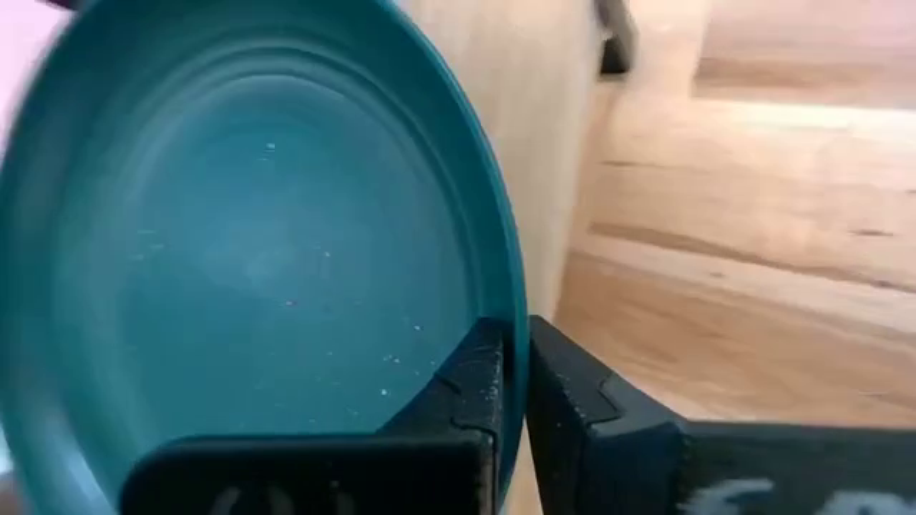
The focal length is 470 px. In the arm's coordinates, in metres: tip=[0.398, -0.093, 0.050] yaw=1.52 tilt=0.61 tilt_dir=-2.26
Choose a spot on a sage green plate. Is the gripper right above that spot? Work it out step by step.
Sage green plate: pixel (259, 251)
Where the gripper would land: (578, 312)
Gap right in the image: about -0.078 m
Gap up in the image: about 0.020 m
Image right, in the arm's axes = (cos(yaw), sin(yaw)) = (cos(1.52), sin(1.52)) = (0.051, 0.999)
Image up, in the arm's axes = (-sin(yaw), cos(yaw)) = (-0.999, 0.051)
Move = gap right * image right + gap up * image up = -0.078 * (0.051, 0.999) + 0.020 * (-0.999, 0.051) = (-0.024, -0.077) m
Target = tip + move = (0.398, -0.093) + (-0.024, -0.077) = (0.374, -0.170) m
Length of the move = sqrt((-0.024)^2 + (-0.077)^2) = 0.081 m
Lined up (within 0.02 m)? 0.081 >= 0.02, so no
